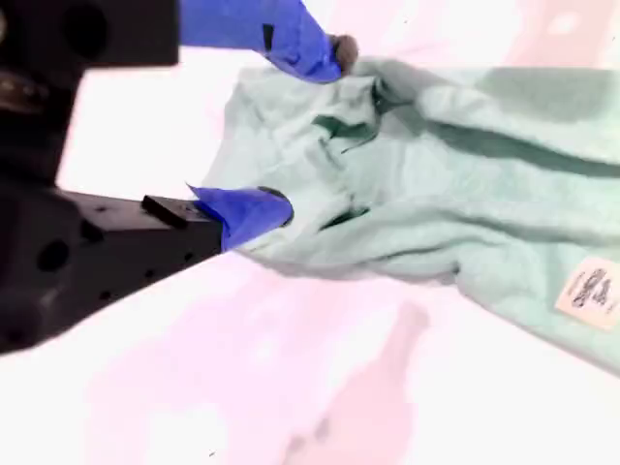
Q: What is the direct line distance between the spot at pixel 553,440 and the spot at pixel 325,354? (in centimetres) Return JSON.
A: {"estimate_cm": 10.0}
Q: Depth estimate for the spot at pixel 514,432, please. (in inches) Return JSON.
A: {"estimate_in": 5.4}
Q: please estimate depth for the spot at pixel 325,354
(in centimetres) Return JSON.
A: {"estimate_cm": 19.2}
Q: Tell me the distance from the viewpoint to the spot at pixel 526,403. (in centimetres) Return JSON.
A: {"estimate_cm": 13.6}
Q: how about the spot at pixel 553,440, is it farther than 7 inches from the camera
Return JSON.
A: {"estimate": false}
